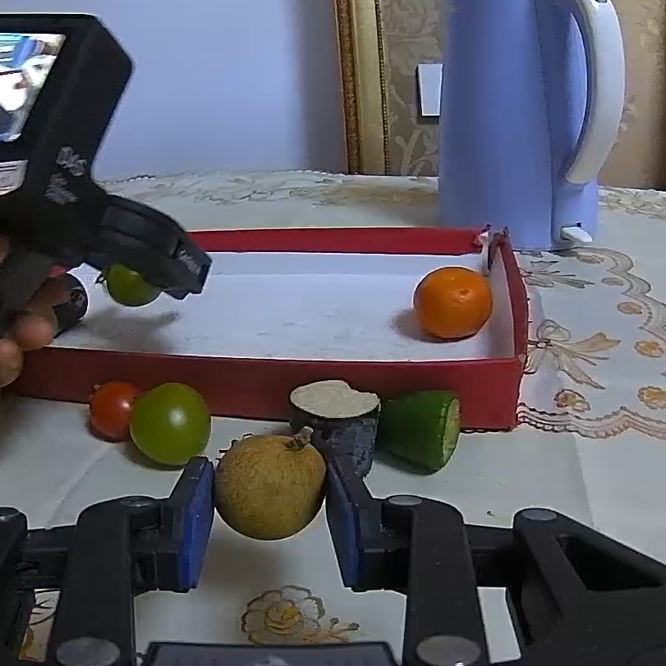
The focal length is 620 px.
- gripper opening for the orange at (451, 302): 1.8 in
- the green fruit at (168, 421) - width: 1.3 in
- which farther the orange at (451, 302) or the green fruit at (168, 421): the orange
